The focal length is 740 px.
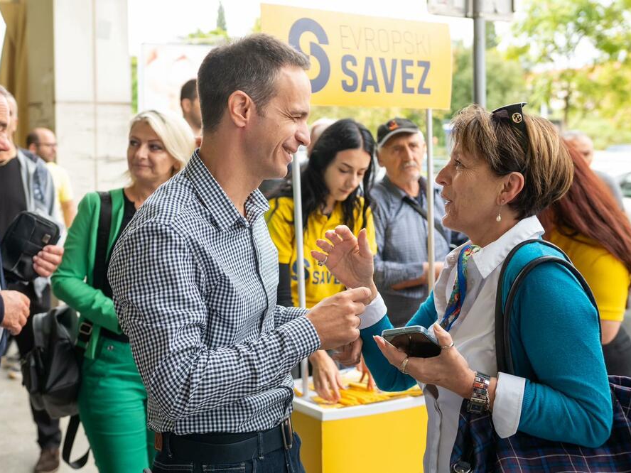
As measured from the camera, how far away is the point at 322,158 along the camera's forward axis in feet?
12.8

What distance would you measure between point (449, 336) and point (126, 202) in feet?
6.32

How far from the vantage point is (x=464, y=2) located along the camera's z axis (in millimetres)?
4645

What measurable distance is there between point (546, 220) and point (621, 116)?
31.8 metres

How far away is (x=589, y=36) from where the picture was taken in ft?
76.9

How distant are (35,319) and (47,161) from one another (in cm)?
568

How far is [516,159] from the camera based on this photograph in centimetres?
201

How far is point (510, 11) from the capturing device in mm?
4772

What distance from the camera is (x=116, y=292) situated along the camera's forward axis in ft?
5.72

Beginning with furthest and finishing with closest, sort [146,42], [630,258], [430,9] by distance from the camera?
1. [146,42]
2. [430,9]
3. [630,258]

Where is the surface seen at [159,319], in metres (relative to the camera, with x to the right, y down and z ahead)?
(-0.34, 0.18, 1.62)

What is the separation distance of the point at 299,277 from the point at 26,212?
122cm

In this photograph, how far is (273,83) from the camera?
1.88m

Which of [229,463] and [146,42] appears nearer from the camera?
[229,463]

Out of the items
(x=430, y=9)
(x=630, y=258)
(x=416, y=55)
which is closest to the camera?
(x=630, y=258)

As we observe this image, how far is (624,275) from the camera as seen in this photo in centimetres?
310

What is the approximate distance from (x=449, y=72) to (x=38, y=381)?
245cm

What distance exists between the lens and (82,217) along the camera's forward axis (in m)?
3.18

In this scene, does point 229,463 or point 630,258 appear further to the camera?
point 630,258

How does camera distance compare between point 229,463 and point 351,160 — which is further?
point 351,160

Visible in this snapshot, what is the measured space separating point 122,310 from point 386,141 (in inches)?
124

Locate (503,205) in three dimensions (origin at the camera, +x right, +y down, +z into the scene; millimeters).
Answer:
(524, -86, 2067)

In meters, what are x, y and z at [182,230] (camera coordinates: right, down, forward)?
(-0.30, -0.01, 1.70)
